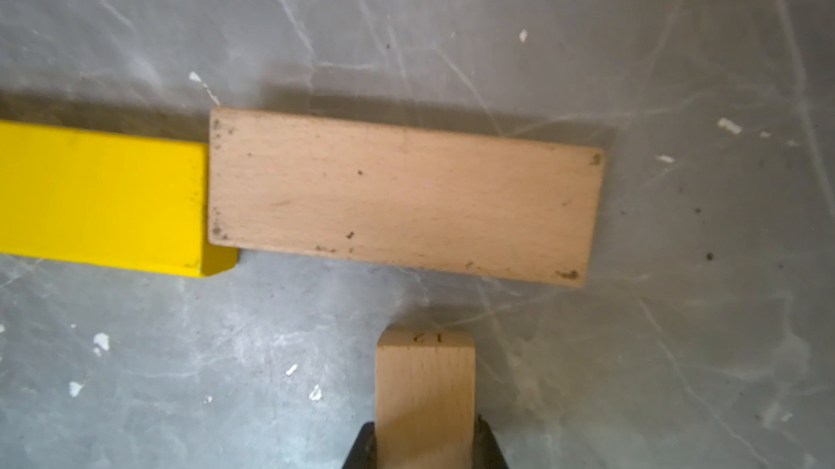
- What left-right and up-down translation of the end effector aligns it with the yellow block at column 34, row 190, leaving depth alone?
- 94 mm to the left, 63 mm up
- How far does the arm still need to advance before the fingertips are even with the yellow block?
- 16 mm
